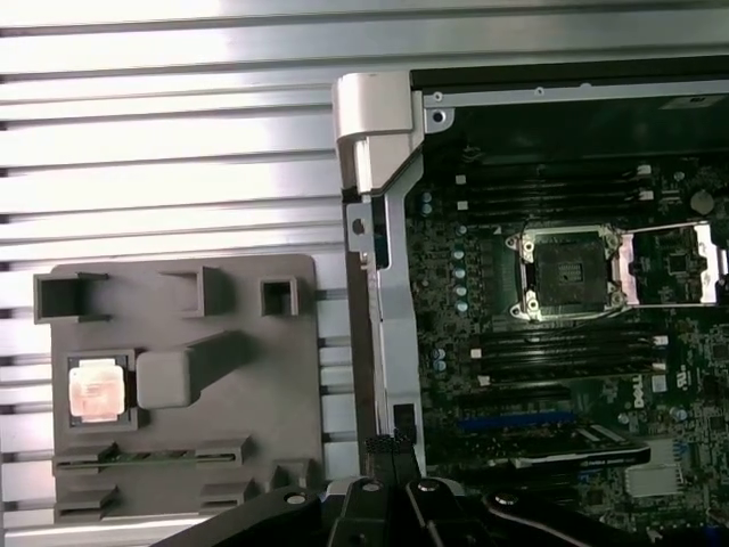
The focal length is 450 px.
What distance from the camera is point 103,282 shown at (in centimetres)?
37.3

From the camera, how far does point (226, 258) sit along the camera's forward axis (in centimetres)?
37.7

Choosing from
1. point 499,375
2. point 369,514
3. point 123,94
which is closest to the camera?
point 369,514

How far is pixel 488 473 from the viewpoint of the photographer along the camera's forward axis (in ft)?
0.98

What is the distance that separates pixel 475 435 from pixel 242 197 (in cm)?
26.6

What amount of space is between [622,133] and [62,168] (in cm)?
43.8

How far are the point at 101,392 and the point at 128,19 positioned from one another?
0.31 meters

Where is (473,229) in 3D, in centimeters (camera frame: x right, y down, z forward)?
(9.0, -3.9, 36.5)

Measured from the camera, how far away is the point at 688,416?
365mm

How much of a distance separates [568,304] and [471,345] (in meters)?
0.09

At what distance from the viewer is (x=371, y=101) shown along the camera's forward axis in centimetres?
21.4

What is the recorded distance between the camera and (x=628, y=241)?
35.6 cm

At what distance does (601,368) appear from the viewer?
1.182 feet

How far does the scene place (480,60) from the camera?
1.283ft

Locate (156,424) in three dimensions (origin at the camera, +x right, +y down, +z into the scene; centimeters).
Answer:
(-16.9, 12.0, 36.9)

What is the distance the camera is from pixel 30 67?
38.3 centimetres

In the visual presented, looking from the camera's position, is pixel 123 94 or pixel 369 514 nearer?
pixel 369 514

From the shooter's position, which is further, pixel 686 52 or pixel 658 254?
pixel 686 52

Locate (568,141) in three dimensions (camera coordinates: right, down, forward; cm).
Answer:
(14.4, -9.5, 31.2)

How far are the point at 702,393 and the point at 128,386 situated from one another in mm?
466

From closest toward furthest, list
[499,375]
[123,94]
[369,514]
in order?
[369,514]
[499,375]
[123,94]

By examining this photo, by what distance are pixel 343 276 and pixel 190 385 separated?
0.17 metres
